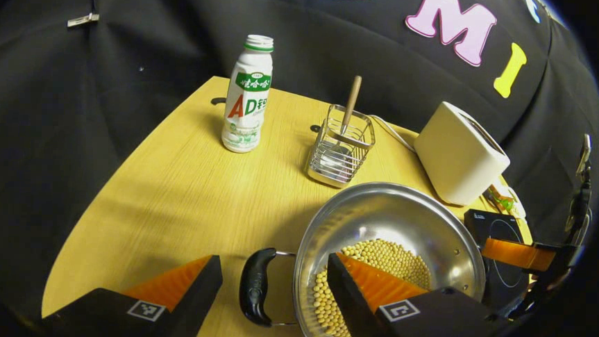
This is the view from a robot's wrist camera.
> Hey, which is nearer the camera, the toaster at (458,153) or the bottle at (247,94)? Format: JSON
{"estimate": "bottle"}
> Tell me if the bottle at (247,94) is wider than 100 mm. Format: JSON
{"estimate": false}
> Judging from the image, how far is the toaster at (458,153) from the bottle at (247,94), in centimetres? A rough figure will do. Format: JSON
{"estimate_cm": 42}
